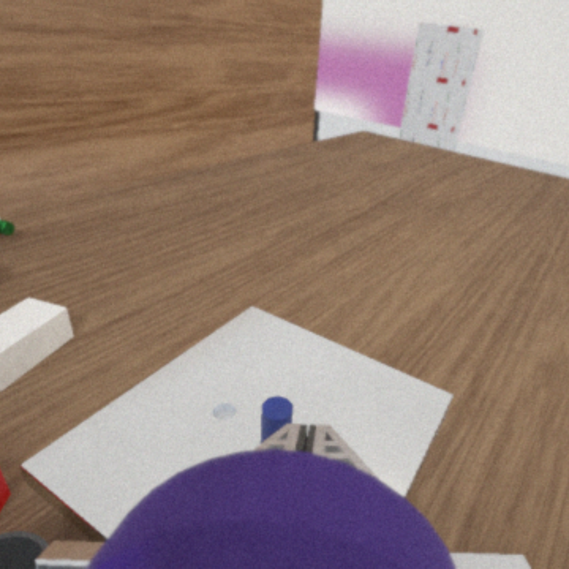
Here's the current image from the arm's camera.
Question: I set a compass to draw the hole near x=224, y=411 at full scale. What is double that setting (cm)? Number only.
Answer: 1.1

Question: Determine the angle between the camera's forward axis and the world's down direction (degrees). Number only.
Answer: 59

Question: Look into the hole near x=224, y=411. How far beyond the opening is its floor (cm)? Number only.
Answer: 0.4

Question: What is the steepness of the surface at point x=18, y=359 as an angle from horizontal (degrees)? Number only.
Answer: 90

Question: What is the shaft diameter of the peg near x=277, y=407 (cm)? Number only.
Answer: 1.4

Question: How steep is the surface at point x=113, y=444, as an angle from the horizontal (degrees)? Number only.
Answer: 0

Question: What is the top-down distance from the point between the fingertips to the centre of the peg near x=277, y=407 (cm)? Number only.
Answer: 3.7

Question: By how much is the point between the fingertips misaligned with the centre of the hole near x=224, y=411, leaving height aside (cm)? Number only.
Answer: 6.8

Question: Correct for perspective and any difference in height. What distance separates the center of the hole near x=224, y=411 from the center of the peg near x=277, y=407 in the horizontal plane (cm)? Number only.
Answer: 3.4

